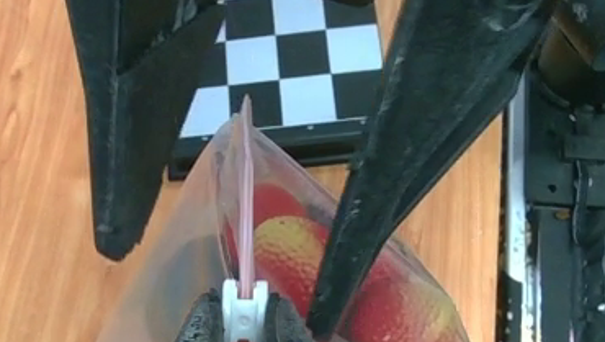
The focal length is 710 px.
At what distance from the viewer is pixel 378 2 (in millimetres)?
556

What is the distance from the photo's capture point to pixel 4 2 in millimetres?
576

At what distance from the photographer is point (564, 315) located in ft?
1.50

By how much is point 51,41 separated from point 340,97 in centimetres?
24.3

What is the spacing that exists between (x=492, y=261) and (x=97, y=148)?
379 mm

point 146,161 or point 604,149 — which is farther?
point 604,149

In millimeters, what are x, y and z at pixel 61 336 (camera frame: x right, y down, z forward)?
(-164, 112, 462)

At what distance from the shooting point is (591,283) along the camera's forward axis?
46.3cm

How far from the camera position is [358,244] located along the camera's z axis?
134 mm

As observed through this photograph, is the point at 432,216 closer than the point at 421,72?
No

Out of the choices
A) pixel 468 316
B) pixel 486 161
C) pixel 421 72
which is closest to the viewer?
pixel 421 72

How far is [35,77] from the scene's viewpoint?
54.6 centimetres

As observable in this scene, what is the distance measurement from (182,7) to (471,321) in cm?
36.1

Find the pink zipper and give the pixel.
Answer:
(247, 203)

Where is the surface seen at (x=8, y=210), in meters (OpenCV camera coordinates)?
(-0.215, 0.029, 0.502)

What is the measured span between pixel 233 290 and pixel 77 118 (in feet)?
1.40

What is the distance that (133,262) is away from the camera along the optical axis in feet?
1.57

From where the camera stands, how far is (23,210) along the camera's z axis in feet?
1.64
